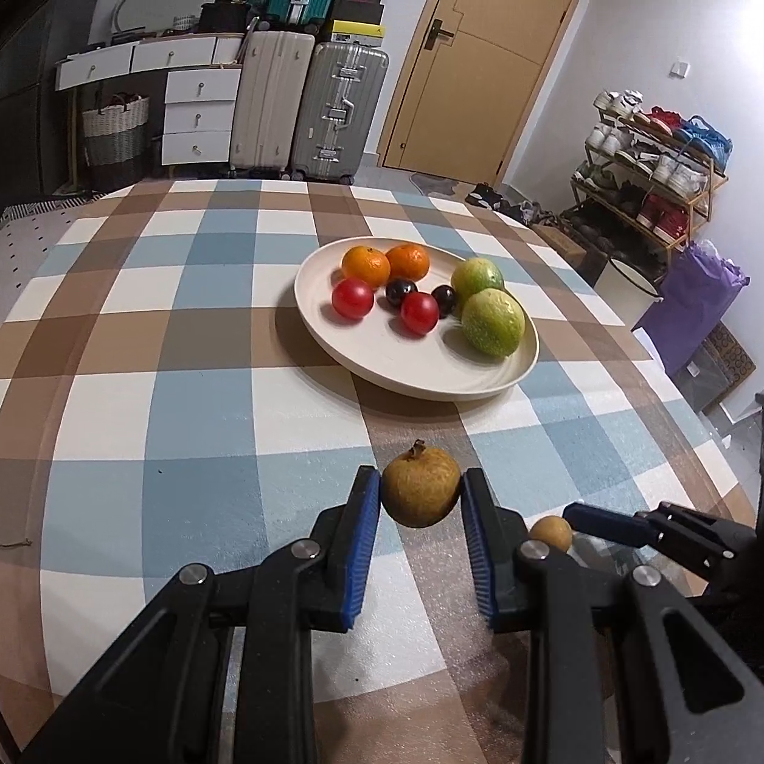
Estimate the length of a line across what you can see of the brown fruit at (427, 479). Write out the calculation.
Real span ≈ 2.9 cm
Edges: (390, 517), (451, 456)
Span in the image = √((451 − 390)² + (517 − 456)²) = 86 px
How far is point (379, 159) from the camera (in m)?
2.54
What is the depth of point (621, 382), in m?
0.38
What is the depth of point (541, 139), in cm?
253.7
